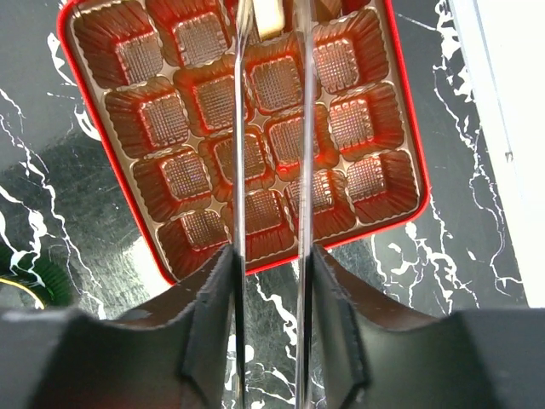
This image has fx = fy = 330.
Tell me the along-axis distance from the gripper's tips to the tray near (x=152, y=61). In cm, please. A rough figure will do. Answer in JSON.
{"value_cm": 15}
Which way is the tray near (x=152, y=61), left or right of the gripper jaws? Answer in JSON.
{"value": "left"}
